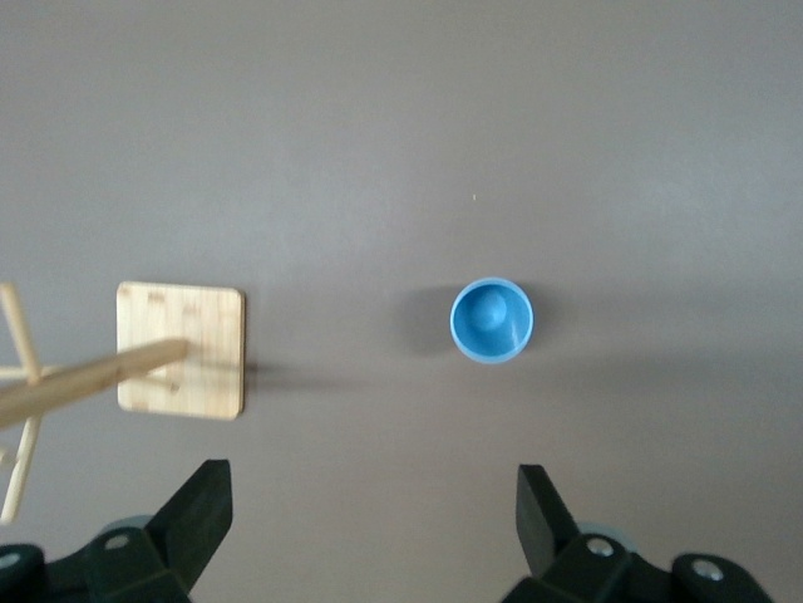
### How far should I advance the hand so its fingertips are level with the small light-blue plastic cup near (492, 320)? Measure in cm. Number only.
40.7

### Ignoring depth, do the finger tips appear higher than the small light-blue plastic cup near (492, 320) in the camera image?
no

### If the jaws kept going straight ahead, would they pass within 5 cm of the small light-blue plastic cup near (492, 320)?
no

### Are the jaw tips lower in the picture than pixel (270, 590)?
no

